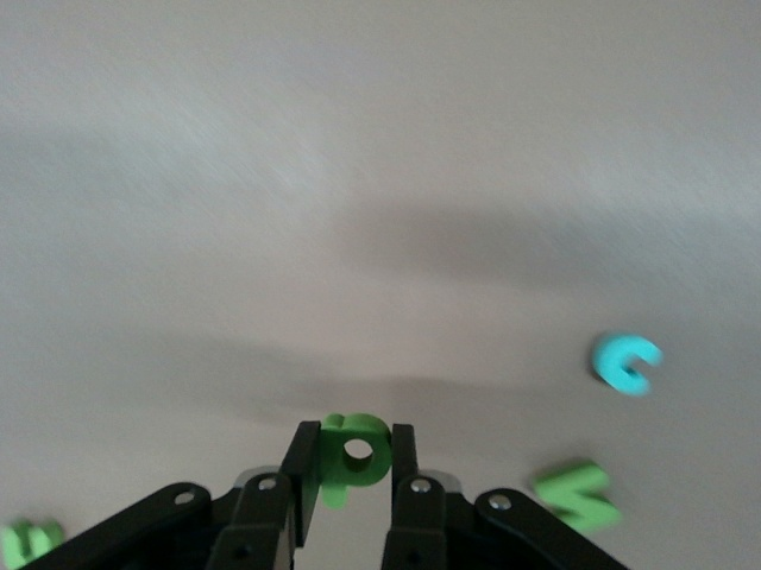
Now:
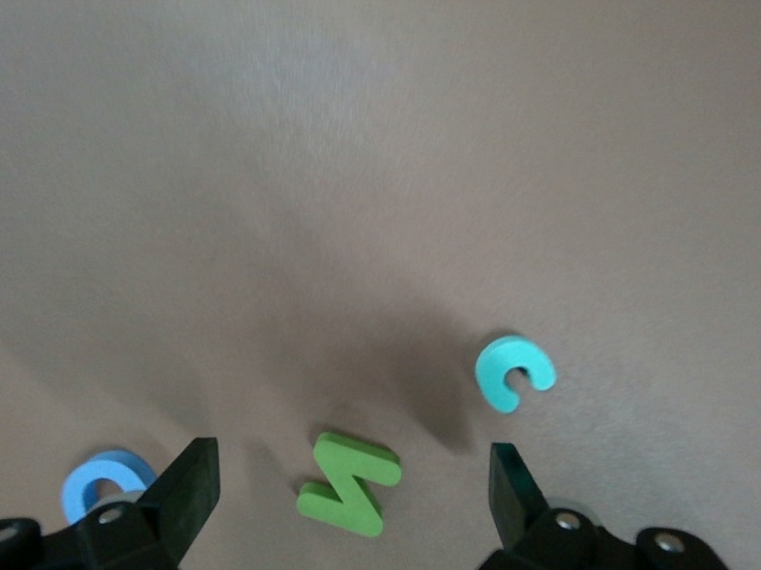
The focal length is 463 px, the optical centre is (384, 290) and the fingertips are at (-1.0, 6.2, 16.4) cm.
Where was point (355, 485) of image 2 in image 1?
[582, 497]
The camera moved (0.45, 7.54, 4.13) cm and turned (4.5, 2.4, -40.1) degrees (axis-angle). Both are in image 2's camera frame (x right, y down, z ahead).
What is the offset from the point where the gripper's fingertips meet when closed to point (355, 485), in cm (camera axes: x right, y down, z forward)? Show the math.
Match in image 1: (582, 497)
Lens distortion: small
Without the rotation = (582, 497) rotated by (-4.5, -2.4, 40.1) degrees = (372, 614)
Shift in y = 614 - 485 = 129 px
Pixels from centre = 614 - 290 = 324 px
Depth = (focal length * move down - pixels from centre * move ahead) / shift = (463 * 7.54 - 324 * 4.13) / 129 = (3491.02 - 1338.12) / 129 = 2152.9 / 129 = 16.7 cm
Right of the camera = (x - centre x) * depth / focal length = (355 - 384) * 16.7 / 463 = -1.0 cm
Down from the camera = (y - centre y) * depth / focal length = (485 - 290) * 16.7 / 463 = 7.0 cm
Offset = (right, down, depth) - fingertips = (-1.0, 7.0, 16.7) - (-1.0, 6.2, 16.4) = (0.0, 0.8, 0.3) cm
Between the fingers? yes
